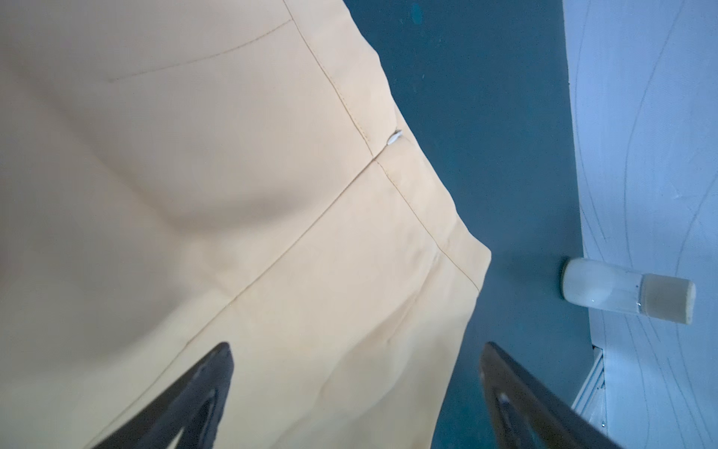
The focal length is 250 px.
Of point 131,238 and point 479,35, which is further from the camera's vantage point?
point 479,35

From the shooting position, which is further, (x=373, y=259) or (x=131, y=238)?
(x=373, y=259)

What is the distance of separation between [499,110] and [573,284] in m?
0.254

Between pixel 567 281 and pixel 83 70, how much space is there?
1.619 ft

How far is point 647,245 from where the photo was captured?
361 mm

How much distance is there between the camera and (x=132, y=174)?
109mm

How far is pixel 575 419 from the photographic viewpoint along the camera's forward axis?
61 mm

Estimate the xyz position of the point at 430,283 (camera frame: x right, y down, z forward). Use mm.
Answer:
(63, 51, 209)

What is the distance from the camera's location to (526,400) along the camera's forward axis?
7.1 centimetres

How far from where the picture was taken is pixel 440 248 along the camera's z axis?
21.5 centimetres

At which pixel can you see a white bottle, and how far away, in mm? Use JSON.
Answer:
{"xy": [606, 289], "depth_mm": 318}

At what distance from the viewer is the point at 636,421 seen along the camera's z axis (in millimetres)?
457

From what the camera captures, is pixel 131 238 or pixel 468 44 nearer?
pixel 131 238

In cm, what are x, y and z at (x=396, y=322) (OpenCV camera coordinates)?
(3.2, 7.4, 19.0)

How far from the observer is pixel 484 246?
25.2 centimetres

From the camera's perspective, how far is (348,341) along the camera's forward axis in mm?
168

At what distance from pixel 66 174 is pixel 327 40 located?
0.140 meters

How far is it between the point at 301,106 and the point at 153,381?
0.147 metres
